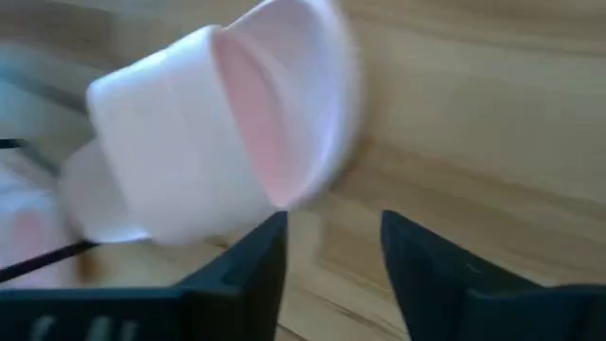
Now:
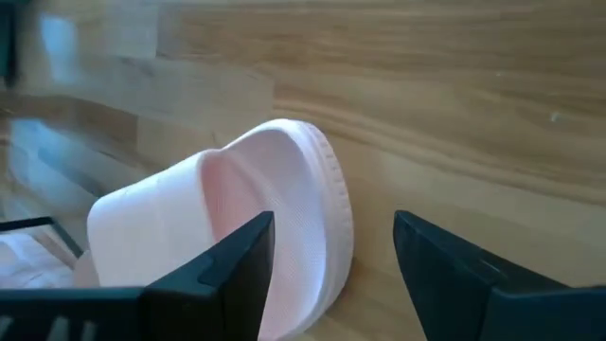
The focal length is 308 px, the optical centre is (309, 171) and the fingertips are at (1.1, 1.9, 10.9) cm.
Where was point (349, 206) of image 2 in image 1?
[365, 84]
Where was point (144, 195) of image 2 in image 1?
[151, 72]
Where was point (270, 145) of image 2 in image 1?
[284, 18]
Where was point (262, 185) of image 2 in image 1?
[273, 70]
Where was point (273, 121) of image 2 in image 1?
out of view
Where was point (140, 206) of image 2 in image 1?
[147, 82]
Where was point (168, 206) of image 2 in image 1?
[181, 84]
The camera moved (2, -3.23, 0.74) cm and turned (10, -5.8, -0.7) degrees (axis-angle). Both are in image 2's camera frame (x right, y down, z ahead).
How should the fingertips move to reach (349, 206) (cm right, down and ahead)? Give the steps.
In image 1: (365, 84)
Lens distortion: small
Corrected for the turn = (365, 84) rotated by (-10, 5.8, 0.7) degrees = (396, 139)
Shift in y = 139 - 206 = -67 px
Pixels from centre = 139 - 171 = -32 px
Depth = (focal length * move down - pixels from centre * move ahead) / shift = (308 * (-3.23) - (-32) * 0.74) / (-67) = (-994.84 - (-23.68)) / (-67) = -971.16 / (-67) = 14.5 cm
Right of the camera = (x - centre x) * depth / focal length = (349 - 309) * 14.5 / 308 = 1.9 cm
Down from the camera = (y - centre y) * depth / focal length = (206 - 171) * 14.5 / 308 = 1.6 cm
Offset = (right, down, depth) - fingertips = (1.9, 1.6, 14.5) - (1.1, 1.9, 10.9) = (0.8, -0.3, 3.6) cm
Between the fingers? no
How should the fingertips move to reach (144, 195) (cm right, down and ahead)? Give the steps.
In image 1: (151, 72)
Lens distortion: small
Corrected for the turn = (151, 72) rotated by (-10, 5.8, 0.7) degrees = (195, 130)
Shift in y = 130 - 195 = -65 px
Pixels from centre = 130 - 171 = -41 px
Depth = (focal length * move down - pixels from centre * move ahead) / shift = (308 * (-3.23) - (-41) * 0.74) / (-65) = (-994.84 - (-30.34)) / (-65) = -964.5 / (-65) = 14.8 cm
Right of the camera = (x - centre x) * depth / focal length = (144 - 309) * 14.8 / 308 = -7.9 cm
Down from the camera = (y - centre y) * depth / focal length = (195 - 171) * 14.8 / 308 = 1.2 cm
Offset = (right, down, depth) - fingertips = (-7.9, 1.2, 14.8) - (1.1, 1.9, 10.9) = (-9.0, -0.7, 3.9) cm
Between the fingers? no
